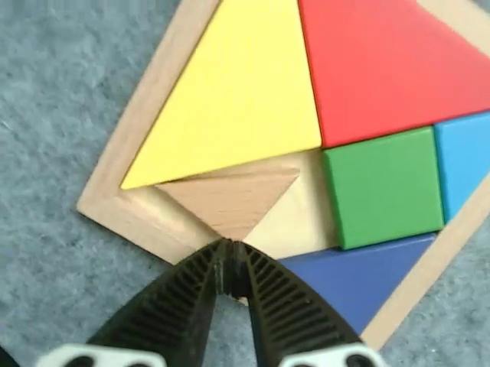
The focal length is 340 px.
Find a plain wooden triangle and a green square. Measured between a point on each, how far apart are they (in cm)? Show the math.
Plain wooden triangle: pixel (232, 202), depth: about 11.6 cm
Green square: pixel (383, 185), depth: about 11.3 cm
Offset across the image: about 5.0 cm
Depth offset = 11.6 - 11.3 = 0.3 cm
Distance = sqrt(offset across the image^2 + depth offset^2) = sqrt(5.0^2 + 0.3^2) = 5.0 cm
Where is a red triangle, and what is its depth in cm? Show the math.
Location: (393, 70)
Opposite edges: (312, 73), (472, 46)
Size in the image = sqrt((472 - 312)^2 + (73 - 46)^2) = 162 px
Actual size: about 4.9 cm
Distance = focal length * actual size / size in the image = 340 * 4.9 / 162 = 10.3 cm
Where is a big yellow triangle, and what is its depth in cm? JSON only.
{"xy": [239, 107], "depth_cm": 10.8}
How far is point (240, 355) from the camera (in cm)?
13.7
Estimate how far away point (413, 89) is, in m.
0.11
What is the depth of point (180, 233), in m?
0.12
